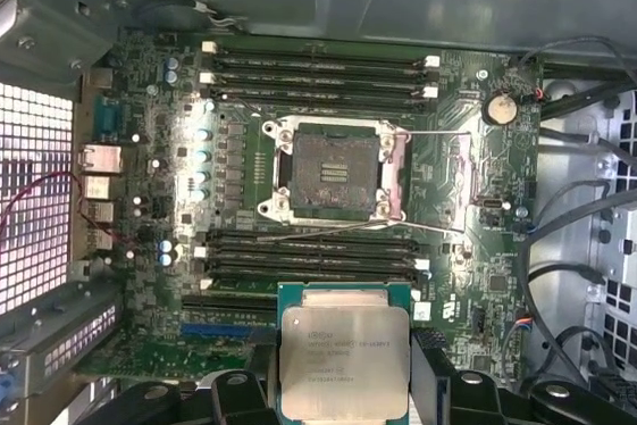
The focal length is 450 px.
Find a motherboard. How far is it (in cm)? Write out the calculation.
Position in the image: (252, 164)
Endpoints: (87, 203), (526, 217)
Size in pixels = sqrt((526 - 87)^2 + (217 - 203)^2) = 439 px
Physical size ≈ 30.5 cm
Distance = focal length * physical size / size in pixels = 450 * 30.5 / 439 = 31.3 cm
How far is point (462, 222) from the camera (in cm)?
32.1
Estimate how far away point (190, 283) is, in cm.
31.7
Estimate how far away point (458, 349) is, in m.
0.323
